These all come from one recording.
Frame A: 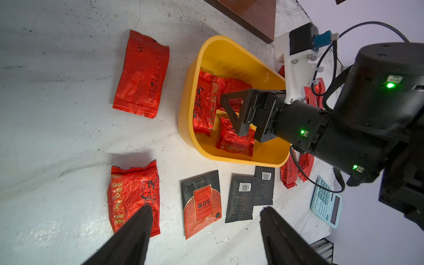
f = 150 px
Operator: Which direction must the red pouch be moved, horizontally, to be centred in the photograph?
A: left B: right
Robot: B: right
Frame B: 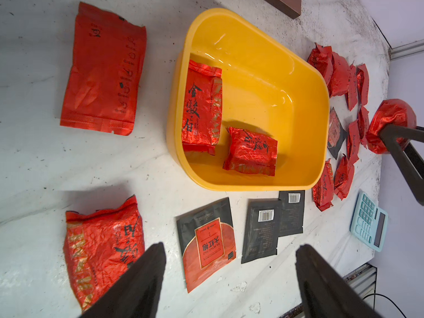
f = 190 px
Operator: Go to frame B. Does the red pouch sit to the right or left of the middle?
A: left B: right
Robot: A: left
